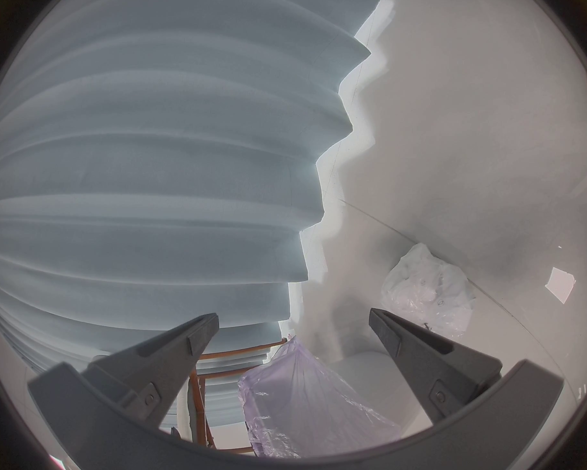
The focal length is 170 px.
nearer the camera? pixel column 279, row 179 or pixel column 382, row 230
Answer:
Pixel column 382, row 230
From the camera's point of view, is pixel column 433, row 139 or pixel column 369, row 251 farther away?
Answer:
Pixel column 369, row 251
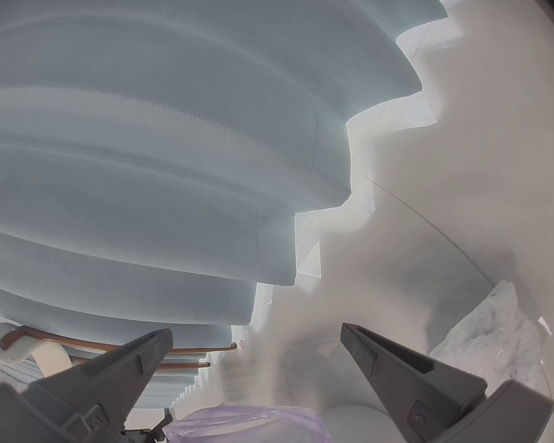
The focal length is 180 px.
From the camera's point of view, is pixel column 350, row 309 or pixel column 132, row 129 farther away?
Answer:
Pixel column 350, row 309
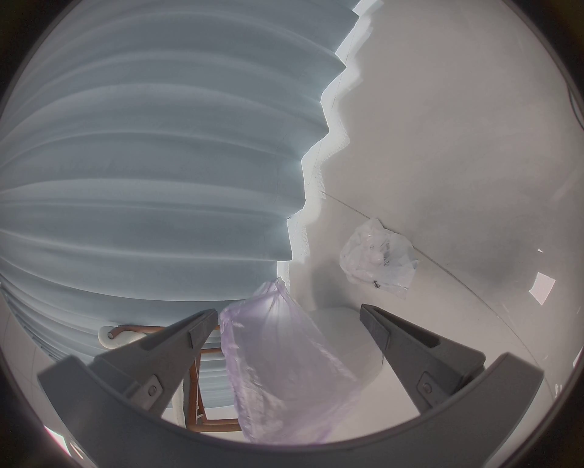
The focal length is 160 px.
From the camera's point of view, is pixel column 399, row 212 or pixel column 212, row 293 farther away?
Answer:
Pixel column 212, row 293
